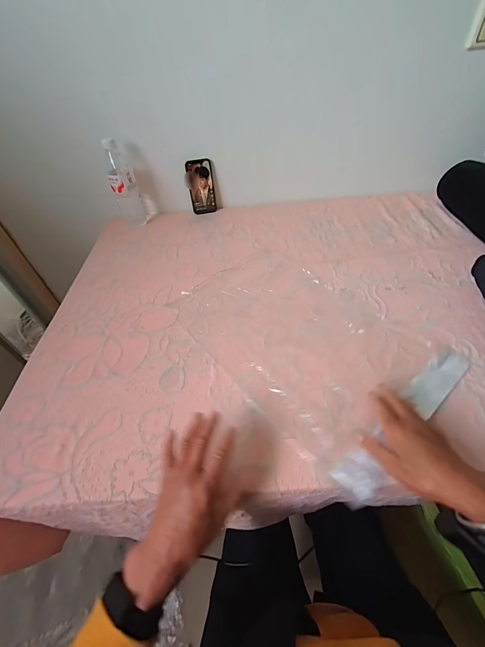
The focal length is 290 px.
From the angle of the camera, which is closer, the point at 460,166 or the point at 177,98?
the point at 460,166

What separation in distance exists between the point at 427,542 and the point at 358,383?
447 millimetres

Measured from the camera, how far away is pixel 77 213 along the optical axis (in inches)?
34.65

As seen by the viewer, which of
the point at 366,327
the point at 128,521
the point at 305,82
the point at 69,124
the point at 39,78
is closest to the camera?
the point at 128,521

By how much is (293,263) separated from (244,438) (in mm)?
421

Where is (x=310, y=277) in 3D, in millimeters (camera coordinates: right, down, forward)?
(151, -103, 645)

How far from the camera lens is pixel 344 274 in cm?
64.8

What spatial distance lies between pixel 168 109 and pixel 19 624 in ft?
4.83

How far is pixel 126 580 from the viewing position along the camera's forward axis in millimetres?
288

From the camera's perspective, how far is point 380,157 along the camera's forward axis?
0.88 meters

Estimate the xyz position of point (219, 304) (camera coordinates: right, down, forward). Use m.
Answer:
(-0.048, -0.040, 0.610)

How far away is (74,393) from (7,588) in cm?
70.6

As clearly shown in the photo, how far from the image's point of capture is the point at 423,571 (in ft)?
2.00

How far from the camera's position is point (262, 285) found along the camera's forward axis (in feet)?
2.08

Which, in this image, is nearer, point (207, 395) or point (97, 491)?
point (97, 491)

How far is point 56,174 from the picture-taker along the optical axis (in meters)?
0.79

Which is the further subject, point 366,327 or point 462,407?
point 366,327

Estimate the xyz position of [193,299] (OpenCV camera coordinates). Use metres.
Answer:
(-0.107, -0.052, 0.627)

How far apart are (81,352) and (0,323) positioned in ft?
3.54

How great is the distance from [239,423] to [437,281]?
1.663 feet

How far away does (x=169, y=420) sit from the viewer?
449mm

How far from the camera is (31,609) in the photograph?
74.4cm

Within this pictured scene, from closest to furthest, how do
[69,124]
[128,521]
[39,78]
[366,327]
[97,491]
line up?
[97,491] → [128,521] → [366,327] → [39,78] → [69,124]
